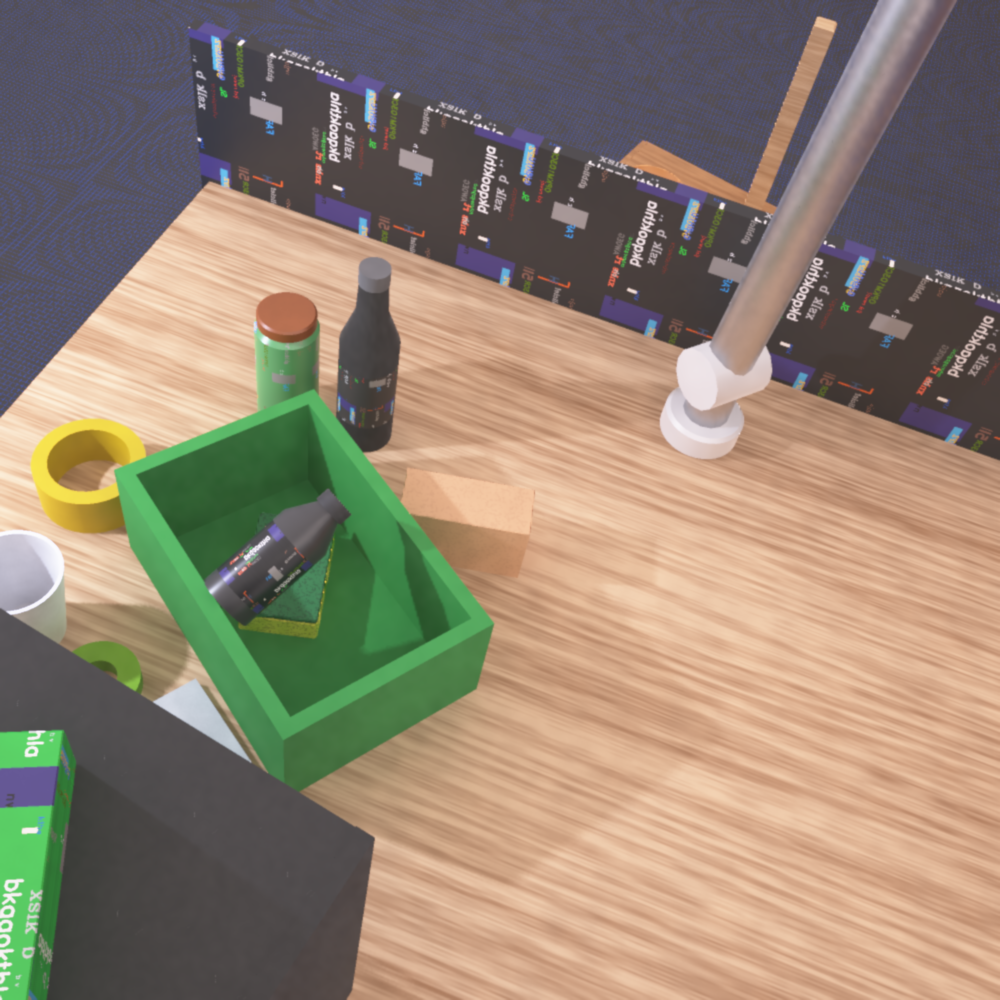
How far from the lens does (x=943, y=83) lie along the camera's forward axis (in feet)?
11.70

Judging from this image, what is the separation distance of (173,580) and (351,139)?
0.59 meters

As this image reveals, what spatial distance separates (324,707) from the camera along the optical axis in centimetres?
87.5

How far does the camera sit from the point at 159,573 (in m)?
1.00

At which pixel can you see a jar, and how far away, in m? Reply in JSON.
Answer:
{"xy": [286, 348], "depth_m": 1.078}

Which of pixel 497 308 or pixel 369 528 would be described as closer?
pixel 369 528

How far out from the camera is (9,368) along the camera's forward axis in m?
2.34

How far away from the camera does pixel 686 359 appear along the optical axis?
1182mm

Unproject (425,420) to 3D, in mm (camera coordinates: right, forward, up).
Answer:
(-81, 1224, 87)

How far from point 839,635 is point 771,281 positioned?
1.190ft

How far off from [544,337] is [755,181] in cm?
114.1

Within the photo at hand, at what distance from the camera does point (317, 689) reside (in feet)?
3.32

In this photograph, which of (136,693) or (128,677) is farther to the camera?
(128,677)

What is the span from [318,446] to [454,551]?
0.17 metres

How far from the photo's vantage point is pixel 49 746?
566 mm

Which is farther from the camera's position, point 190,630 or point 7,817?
point 190,630

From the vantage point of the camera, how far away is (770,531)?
1200 mm

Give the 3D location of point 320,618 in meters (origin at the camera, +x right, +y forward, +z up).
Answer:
(-0.169, 1.053, -0.111)
